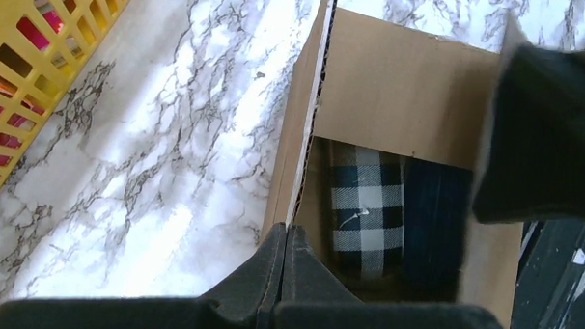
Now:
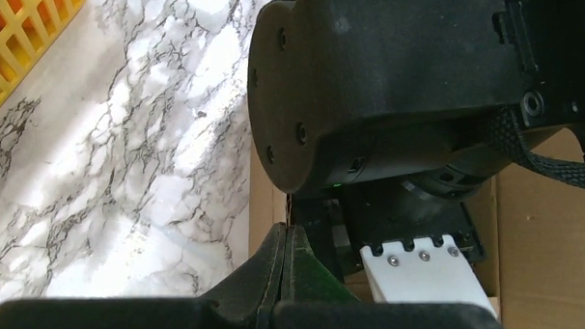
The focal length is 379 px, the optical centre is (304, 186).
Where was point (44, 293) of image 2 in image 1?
[124, 240]
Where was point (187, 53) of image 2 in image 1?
[246, 15]
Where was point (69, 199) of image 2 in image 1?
[142, 155]
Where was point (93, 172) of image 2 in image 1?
[162, 130]
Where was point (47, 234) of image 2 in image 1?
[124, 187]
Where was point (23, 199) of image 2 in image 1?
[103, 155]
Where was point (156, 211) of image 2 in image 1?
[220, 168]
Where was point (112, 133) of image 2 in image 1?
[178, 94]
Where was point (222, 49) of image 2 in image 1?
[279, 10]
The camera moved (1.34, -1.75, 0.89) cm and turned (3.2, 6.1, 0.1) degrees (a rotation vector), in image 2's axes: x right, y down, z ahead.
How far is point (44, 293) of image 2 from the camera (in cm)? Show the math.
In image 1: (124, 240)
Lens distortion: small
Without the rotation = (124, 240) rotated by (-3.2, -6.1, -0.1) degrees = (70, 266)
Disparity in y = 266 - 293 = -27 px
Pixels from centre = 266 - 186 = 80 px
Depth = (focal length * move down - pixels from centre * move ahead) / disparity = (379 * (-1.75) - 80 * 0.89) / (-27) = (-663.25 - 71.2) / (-27) = -734.45 / (-27) = 27.2 cm
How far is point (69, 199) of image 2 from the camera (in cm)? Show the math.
In image 1: (142, 155)
Lens distortion: small
Without the rotation = (142, 155) rotated by (-3.2, -6.1, -0.1) degrees = (92, 175)
Disparity in y = 175 - 199 = -24 px
Pixels from centre = 175 - 186 = -11 px
Depth = (focal length * move down - pixels from centre * move ahead) / disparity = (379 * (-1.75) - (-11) * 0.89) / (-24) = (-663.25 - (-9.79)) / (-24) = -653.46 / (-24) = 27.2 cm
